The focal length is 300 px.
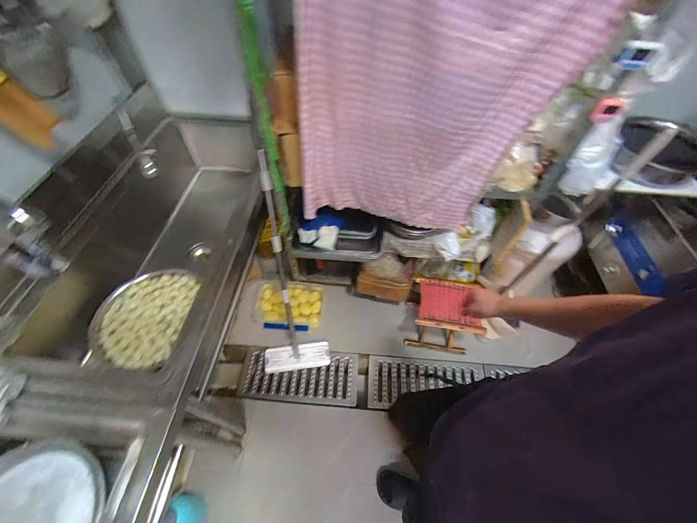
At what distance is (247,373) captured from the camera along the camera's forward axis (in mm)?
1604

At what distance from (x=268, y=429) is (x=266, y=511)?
0.301 meters

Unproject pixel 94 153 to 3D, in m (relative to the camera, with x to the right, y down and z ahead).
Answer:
(-1.050, -0.447, 1.241)

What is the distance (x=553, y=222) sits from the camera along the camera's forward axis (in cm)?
143.3

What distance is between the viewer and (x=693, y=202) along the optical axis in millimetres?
1296

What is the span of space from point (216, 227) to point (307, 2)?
3.900 ft

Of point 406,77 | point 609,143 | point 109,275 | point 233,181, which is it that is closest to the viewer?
point 406,77

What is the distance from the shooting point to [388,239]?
4.527 ft

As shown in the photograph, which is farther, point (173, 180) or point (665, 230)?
point (173, 180)

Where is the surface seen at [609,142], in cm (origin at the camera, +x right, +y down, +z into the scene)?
(90.7, -41.4, 104.6)

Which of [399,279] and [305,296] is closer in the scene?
[399,279]

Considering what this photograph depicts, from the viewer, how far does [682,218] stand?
1.213 metres

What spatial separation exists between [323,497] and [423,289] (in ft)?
3.388

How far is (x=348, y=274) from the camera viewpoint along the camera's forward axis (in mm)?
1764

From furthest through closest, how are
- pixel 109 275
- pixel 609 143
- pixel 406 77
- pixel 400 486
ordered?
pixel 109 275 → pixel 400 486 → pixel 609 143 → pixel 406 77

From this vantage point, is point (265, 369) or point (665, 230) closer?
point (665, 230)

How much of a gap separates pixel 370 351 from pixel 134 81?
1739 millimetres

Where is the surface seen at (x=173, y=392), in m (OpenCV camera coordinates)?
(-0.405, 0.304, 0.696)

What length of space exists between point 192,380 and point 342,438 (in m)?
0.718

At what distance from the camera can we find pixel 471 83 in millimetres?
842

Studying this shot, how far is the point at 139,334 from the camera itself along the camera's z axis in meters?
0.958

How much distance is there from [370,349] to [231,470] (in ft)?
2.692

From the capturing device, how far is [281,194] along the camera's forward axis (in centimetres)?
118.5
